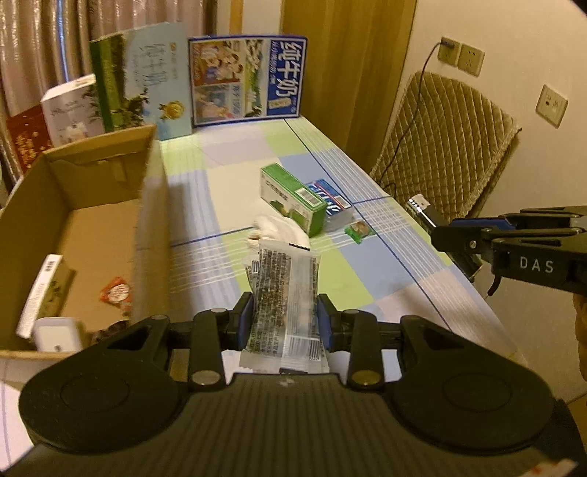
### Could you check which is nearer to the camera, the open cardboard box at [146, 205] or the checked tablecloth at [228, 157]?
the open cardboard box

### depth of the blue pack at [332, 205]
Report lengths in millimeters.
401mm

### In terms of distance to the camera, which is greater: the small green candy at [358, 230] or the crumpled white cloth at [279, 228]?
the small green candy

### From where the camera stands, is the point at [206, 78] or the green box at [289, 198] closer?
the green box at [289, 198]

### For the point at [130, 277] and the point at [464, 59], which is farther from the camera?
the point at [464, 59]

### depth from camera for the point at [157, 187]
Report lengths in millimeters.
309mm

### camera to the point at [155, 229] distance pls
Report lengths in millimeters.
269mm

